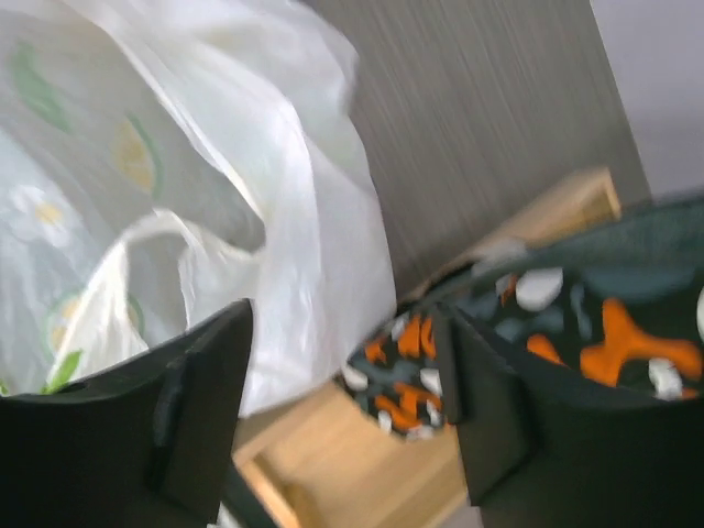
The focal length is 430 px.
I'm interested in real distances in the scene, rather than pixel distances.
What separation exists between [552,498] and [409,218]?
0.449m

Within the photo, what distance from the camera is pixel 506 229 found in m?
0.543

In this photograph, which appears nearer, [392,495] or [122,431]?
[122,431]

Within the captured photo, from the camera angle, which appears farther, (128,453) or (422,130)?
(422,130)

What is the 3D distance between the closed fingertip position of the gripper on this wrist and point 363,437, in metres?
0.398

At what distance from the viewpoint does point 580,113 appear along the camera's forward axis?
1.941 ft

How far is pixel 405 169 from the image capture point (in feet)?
1.655

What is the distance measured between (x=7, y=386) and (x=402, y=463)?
415mm

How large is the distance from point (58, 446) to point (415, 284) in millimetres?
476

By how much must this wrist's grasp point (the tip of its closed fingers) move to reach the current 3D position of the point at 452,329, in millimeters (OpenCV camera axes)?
(33, 2, -16)

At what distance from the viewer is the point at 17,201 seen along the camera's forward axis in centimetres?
37.2

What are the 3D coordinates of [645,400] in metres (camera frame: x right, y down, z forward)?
(0.046, 0.022, 0.067)

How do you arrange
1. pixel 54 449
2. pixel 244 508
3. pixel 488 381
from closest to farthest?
pixel 54 449 < pixel 488 381 < pixel 244 508

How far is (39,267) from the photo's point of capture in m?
0.382

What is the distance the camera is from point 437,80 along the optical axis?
51.2cm

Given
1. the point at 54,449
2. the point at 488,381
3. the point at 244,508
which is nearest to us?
the point at 54,449

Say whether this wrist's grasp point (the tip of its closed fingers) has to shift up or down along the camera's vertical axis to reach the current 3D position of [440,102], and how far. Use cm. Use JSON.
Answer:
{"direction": "up", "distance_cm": 21.1}

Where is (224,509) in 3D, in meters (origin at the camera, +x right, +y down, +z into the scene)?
(-0.139, 0.266, 0.460)

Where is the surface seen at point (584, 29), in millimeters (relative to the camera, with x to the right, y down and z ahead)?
(318, -323, 587)

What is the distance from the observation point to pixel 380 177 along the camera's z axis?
493 mm

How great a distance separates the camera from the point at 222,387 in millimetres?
112

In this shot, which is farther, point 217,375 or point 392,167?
point 392,167

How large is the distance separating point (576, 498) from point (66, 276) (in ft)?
1.442

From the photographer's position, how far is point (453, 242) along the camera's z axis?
531mm

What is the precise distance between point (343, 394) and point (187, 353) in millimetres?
363

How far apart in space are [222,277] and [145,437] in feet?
1.064

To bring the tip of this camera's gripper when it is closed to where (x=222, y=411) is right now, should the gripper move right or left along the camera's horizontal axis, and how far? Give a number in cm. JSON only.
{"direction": "left", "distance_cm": 3.1}
